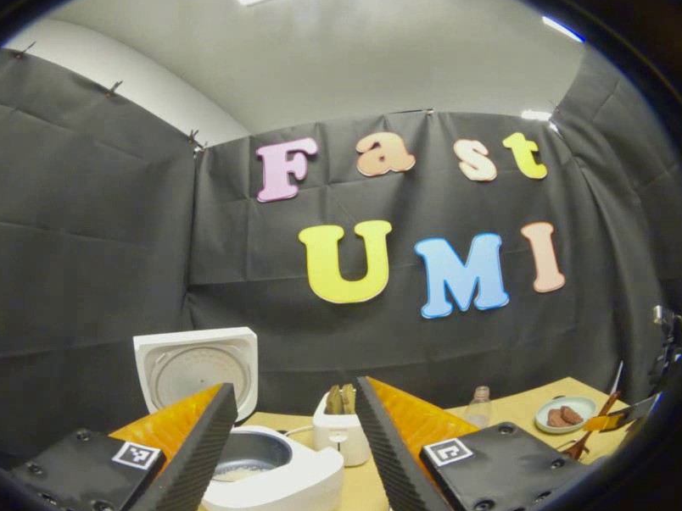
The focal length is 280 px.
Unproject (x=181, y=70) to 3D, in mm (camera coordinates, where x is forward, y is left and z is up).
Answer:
(1782, 1498, 2215)

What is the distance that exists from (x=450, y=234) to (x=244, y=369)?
0.861 m

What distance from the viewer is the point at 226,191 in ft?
3.900

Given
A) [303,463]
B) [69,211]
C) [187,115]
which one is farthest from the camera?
[187,115]

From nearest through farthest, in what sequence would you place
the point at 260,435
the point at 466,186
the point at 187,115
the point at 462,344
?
the point at 260,435 < the point at 462,344 < the point at 466,186 < the point at 187,115

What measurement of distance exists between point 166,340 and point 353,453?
51.6cm

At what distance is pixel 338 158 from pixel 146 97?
1.912 metres

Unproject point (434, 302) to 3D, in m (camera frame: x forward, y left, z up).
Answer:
(0.922, -0.342, -0.188)

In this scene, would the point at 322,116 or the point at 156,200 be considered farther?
the point at 322,116

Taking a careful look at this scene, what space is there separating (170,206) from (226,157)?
1.448 ft

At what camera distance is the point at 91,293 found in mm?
589

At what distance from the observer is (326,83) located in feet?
7.369

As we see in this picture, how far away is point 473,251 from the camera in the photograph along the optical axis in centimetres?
94.7

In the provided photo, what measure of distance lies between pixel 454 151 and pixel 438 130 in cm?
15.4

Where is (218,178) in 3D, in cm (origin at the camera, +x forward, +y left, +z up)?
(122.3, 60.7, 45.5)

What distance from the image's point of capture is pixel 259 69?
1998 millimetres

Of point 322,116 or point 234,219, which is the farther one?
point 322,116

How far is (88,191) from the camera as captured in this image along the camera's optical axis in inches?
24.07

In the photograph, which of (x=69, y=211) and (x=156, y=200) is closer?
(x=69, y=211)

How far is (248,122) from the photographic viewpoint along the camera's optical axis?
9.474 feet

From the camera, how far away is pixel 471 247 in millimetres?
952

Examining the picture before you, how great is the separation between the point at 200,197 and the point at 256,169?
333 millimetres

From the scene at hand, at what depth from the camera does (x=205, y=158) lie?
1283 mm
